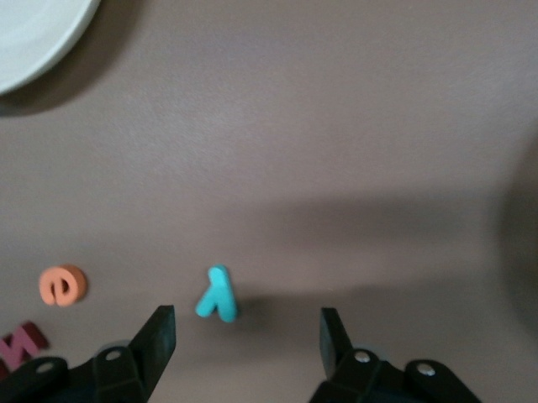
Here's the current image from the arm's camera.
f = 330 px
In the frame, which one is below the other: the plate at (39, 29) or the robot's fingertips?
the robot's fingertips
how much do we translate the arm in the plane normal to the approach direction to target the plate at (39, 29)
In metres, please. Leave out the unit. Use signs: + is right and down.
[-0.12, -0.16]
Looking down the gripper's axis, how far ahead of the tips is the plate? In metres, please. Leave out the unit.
0.04
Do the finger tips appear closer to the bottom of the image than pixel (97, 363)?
no
